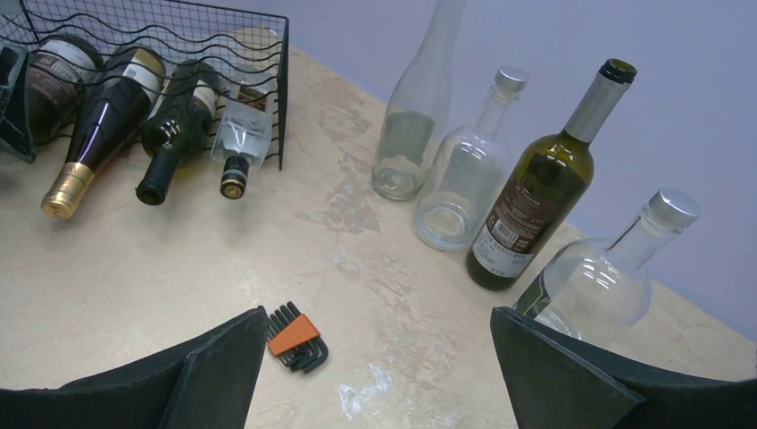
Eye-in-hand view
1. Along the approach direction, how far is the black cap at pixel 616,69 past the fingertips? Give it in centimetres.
about 23.4 cm
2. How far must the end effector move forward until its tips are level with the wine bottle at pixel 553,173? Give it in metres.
about 0.222 m
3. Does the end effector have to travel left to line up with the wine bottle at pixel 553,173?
nope
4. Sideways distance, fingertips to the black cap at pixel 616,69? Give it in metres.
0.198 m right
